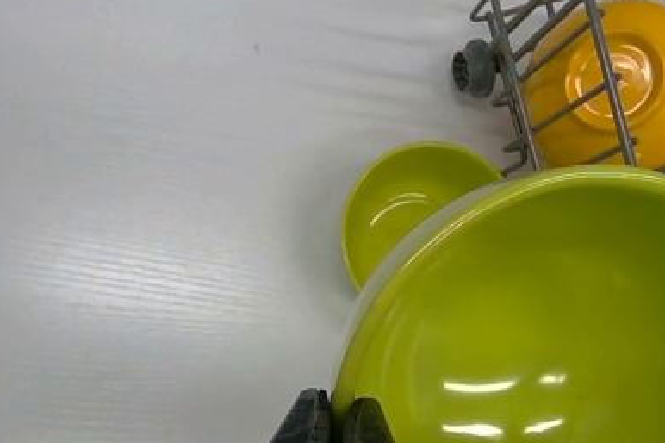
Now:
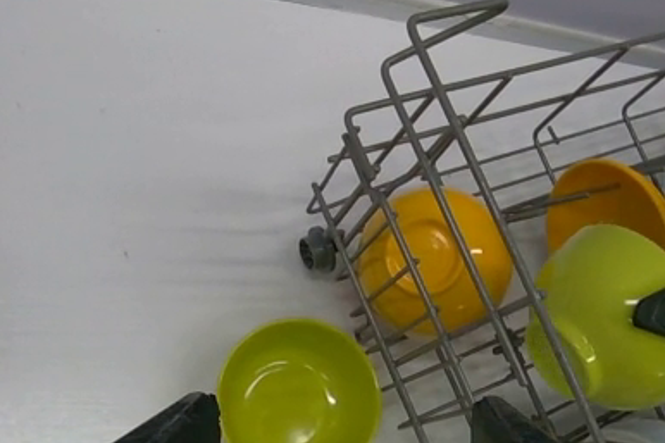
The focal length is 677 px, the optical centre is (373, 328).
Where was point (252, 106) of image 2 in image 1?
out of view
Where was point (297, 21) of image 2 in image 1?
out of view
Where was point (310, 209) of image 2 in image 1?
[476, 15]
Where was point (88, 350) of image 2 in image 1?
[207, 152]
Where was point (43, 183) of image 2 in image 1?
out of view
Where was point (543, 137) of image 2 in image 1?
out of view
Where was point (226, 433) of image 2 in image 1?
[349, 263]
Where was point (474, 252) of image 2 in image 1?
out of view
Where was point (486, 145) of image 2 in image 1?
out of view
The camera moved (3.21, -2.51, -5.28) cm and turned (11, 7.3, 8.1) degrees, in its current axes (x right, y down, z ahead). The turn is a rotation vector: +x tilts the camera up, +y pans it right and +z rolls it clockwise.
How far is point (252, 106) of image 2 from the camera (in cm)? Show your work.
In image 1: out of view, so can't triangulate
Depth by eye ≈ 54.7 cm
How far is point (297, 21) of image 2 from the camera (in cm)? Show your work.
In image 1: out of view, so can't triangulate
Depth by eye ≈ 58.0 cm
